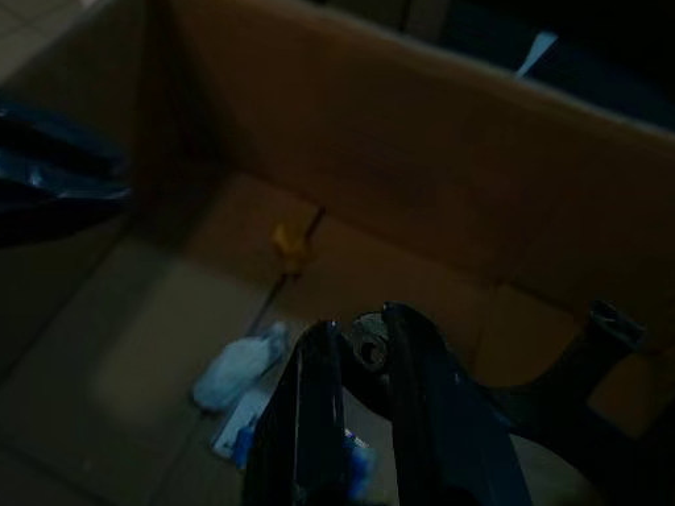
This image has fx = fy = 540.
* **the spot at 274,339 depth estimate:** 34.5 centimetres
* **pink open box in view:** No
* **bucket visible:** No
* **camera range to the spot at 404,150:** 32.2 centimetres
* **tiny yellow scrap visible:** Yes
